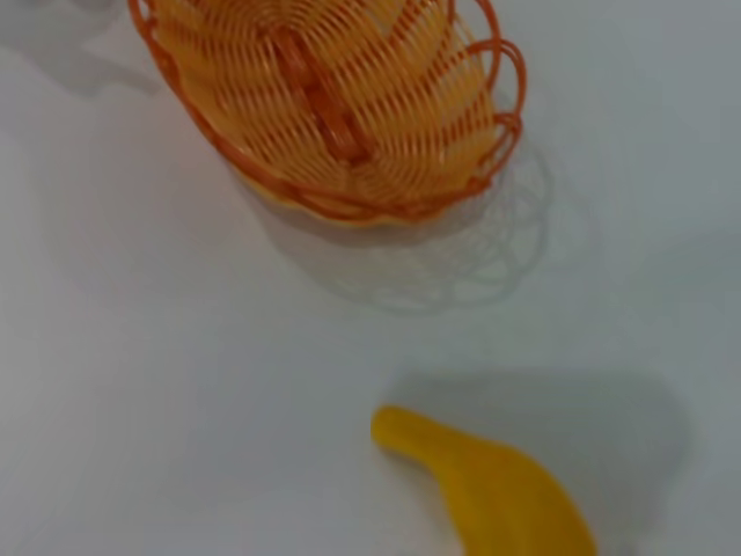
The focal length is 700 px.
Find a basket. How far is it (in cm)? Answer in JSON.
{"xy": [351, 107], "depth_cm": 28.8}
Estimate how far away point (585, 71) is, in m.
0.319
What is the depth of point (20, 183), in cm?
26.7
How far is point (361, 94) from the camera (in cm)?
29.1
